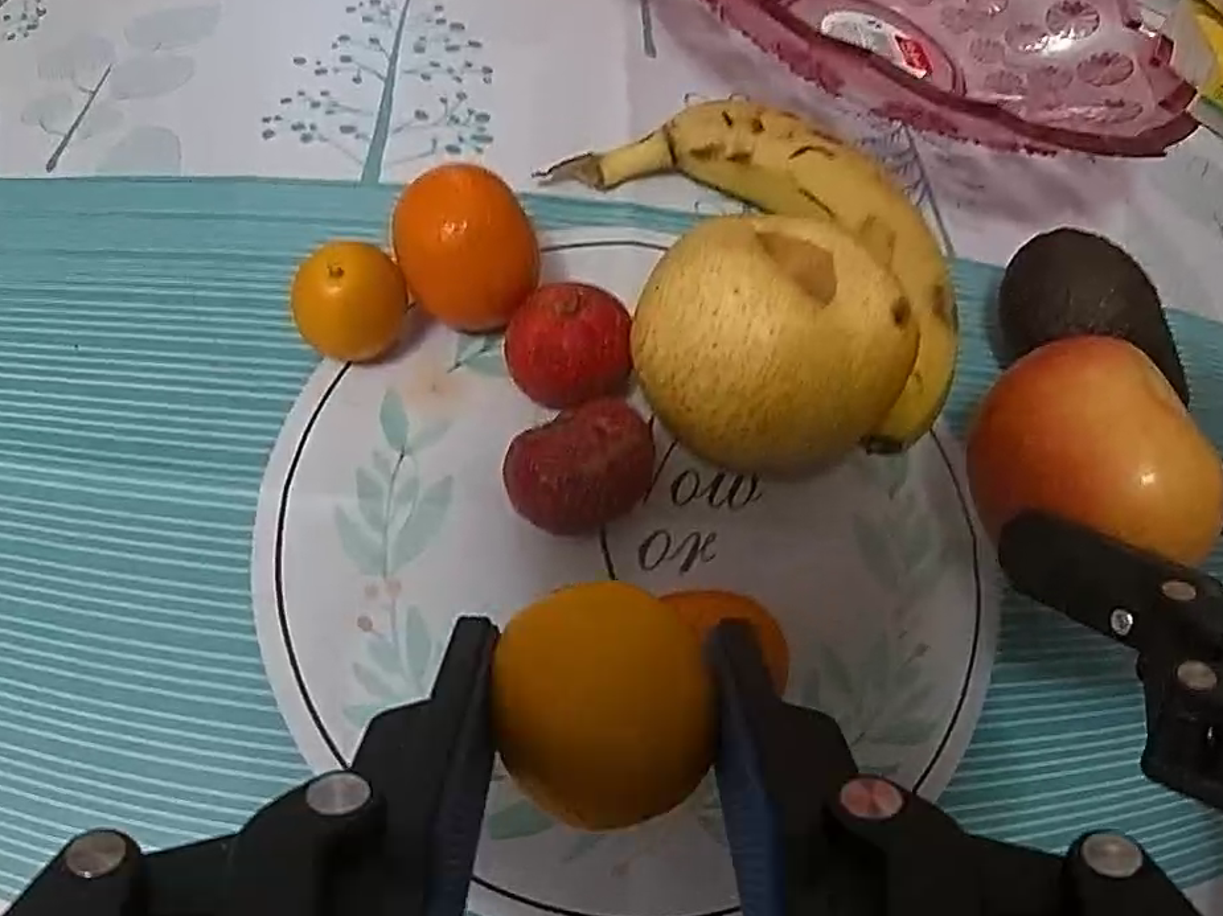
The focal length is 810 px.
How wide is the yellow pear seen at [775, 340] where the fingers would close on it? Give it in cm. About 6.5 centimetres
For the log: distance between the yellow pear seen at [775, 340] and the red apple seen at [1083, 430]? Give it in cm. About 7.1 centimetres
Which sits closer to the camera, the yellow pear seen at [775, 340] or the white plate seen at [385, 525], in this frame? The yellow pear
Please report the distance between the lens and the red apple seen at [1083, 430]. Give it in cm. About 14.9 centimetres
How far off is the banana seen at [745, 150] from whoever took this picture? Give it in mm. About 251 millimetres
